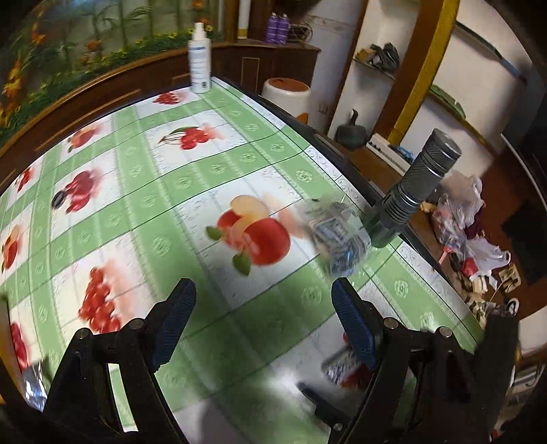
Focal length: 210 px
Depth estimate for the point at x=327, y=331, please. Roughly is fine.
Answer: 17cm.
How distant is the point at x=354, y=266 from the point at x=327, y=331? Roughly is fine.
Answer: 7cm.
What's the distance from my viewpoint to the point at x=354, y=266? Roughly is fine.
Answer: 18cm.
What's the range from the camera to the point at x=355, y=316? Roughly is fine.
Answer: 8cm.
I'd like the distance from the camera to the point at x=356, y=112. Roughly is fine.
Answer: 109cm.
